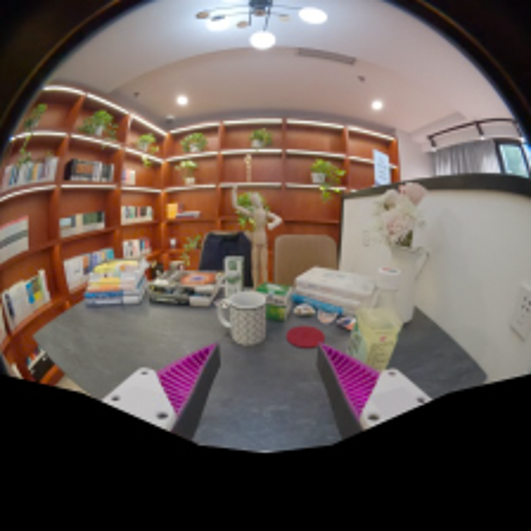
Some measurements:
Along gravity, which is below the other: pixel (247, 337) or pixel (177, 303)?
Pixel (177, 303)
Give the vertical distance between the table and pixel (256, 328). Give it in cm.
About 4.1 centimeters
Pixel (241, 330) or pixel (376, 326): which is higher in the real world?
Pixel (376, 326)
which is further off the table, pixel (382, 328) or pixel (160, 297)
Pixel (382, 328)
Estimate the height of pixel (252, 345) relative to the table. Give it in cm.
About 0.0 centimeters
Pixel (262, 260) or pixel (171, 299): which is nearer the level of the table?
Pixel (171, 299)
